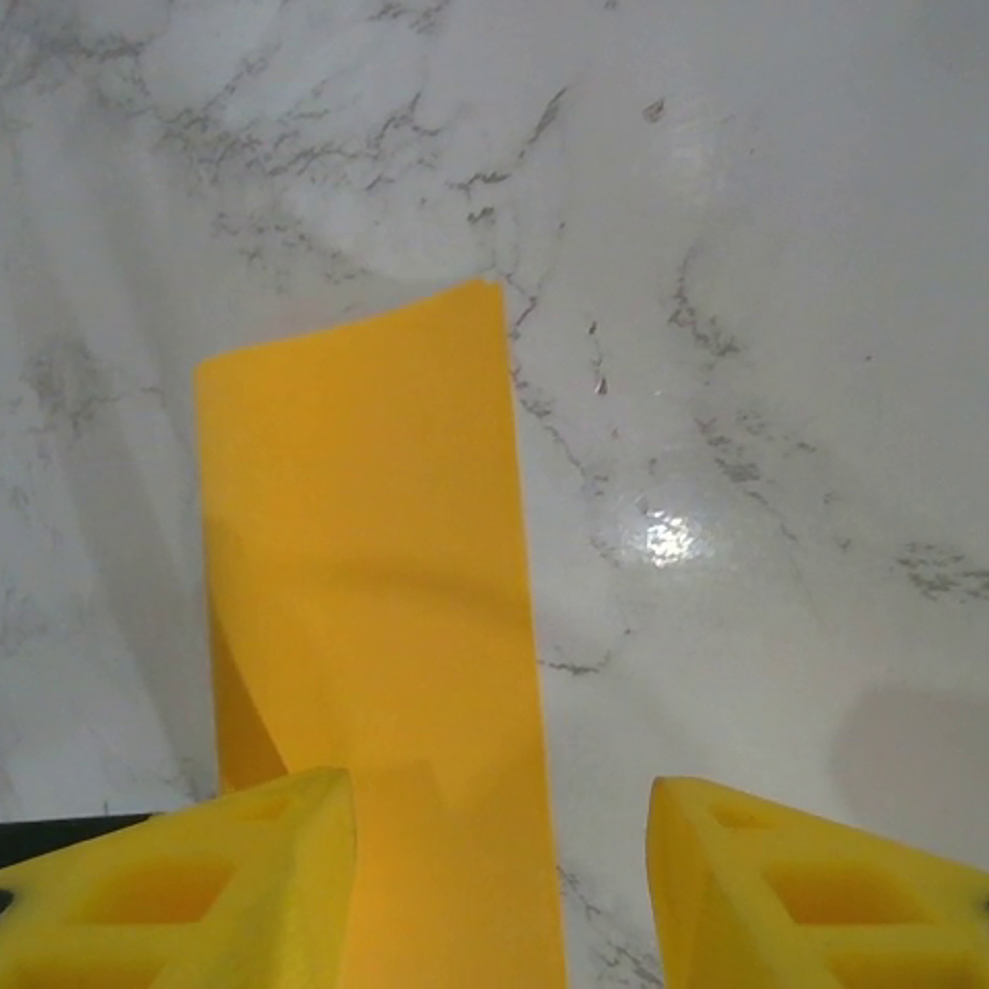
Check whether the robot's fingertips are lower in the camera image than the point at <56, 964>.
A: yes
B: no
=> B
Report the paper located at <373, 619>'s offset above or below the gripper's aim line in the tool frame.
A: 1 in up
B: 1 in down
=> B
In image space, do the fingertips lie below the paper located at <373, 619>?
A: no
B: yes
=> B
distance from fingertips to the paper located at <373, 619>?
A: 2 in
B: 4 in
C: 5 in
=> B
